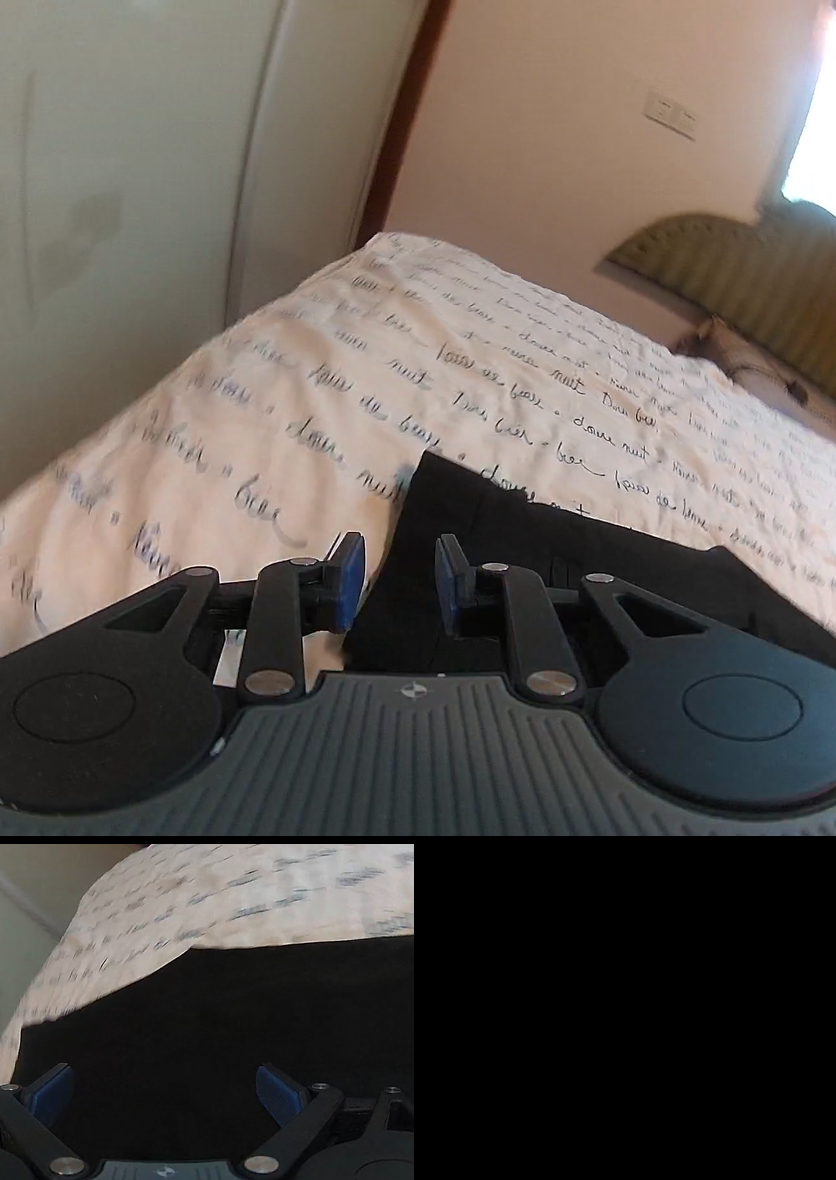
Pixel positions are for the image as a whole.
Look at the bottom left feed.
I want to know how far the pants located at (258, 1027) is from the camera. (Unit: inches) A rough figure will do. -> 8 inches
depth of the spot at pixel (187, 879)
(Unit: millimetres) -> 455 millimetres
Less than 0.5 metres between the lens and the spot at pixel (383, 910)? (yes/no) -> yes
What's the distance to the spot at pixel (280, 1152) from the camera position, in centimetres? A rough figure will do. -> 6 centimetres
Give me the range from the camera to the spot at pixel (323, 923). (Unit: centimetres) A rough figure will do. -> 24 centimetres
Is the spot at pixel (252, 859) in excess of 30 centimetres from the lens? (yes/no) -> yes
